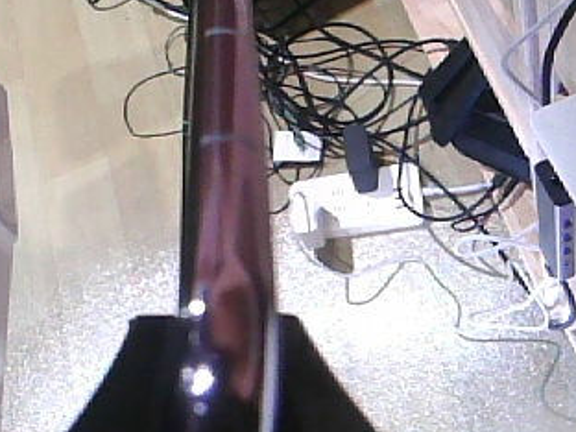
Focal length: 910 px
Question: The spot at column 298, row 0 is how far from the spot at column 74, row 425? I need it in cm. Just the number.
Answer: 160

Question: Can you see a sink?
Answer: nope

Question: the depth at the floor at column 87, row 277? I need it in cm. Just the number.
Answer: 148

